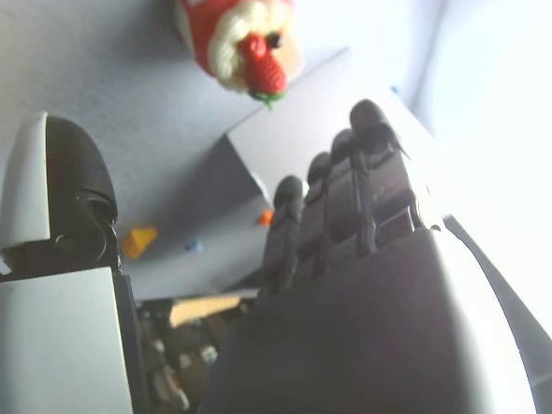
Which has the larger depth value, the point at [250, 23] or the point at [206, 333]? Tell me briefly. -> It's the point at [206, 333].
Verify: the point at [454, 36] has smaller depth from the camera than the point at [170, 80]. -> no
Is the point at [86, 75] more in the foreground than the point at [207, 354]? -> yes
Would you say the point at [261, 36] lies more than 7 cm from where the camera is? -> yes
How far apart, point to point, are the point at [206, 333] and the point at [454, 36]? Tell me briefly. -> Roughly 234.6 cm.
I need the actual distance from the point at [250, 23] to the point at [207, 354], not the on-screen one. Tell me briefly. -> Roughly 239.1 cm.
